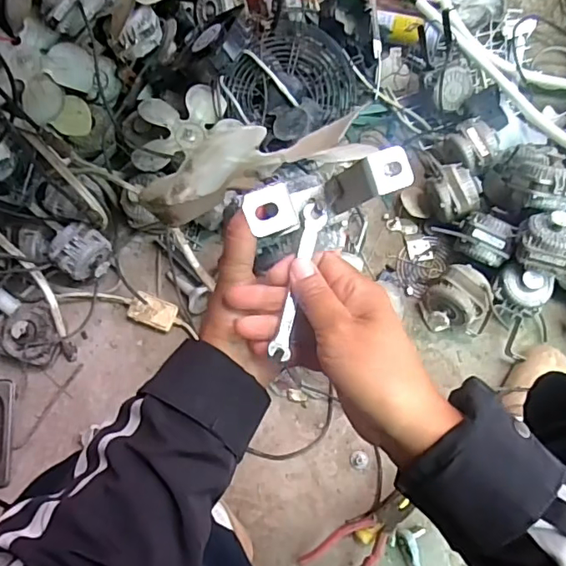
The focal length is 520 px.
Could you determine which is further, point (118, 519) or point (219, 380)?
point (219, 380)

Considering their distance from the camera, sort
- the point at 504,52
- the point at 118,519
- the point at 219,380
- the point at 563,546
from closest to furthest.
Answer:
the point at 563,546 < the point at 118,519 < the point at 219,380 < the point at 504,52

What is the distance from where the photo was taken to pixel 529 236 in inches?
29.84

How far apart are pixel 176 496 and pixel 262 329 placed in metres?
0.111

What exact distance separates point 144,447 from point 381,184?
0.693 ft

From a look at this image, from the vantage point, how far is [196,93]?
2.752 ft

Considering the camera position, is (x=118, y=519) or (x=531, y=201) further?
(x=531, y=201)

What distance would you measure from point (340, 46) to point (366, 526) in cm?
76.1

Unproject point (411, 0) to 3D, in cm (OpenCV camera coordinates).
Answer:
(23.5, -51.5, 95.6)

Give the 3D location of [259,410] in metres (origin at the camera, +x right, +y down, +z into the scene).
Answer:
(-0.016, 0.088, 0.361)

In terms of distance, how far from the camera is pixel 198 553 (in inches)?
12.67

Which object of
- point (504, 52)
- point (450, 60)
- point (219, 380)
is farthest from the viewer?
point (504, 52)

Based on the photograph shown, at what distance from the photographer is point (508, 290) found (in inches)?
31.63

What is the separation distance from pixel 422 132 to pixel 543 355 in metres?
0.422

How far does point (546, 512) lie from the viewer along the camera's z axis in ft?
0.870

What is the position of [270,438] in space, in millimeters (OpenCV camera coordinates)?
(-18, 237, 798)

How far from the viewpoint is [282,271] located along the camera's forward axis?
0.336m

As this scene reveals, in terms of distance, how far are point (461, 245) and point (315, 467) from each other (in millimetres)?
408

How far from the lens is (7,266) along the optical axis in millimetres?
804

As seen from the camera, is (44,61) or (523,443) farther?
(44,61)

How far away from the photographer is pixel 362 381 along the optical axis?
0.944ft

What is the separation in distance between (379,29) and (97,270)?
617 millimetres

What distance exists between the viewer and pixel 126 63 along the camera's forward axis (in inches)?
34.22
